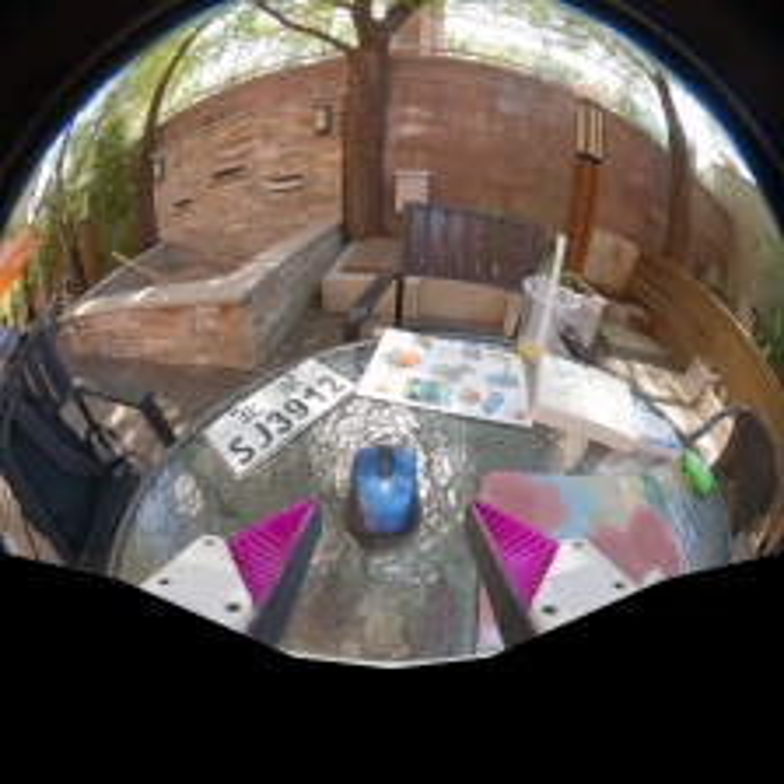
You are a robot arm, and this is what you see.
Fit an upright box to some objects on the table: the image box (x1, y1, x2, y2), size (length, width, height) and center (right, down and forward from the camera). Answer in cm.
1. blue computer mouse: [346, 444, 420, 546]; [8.1, 5.7, 3.1]; [-0.8, 8.5, 24.6] cm

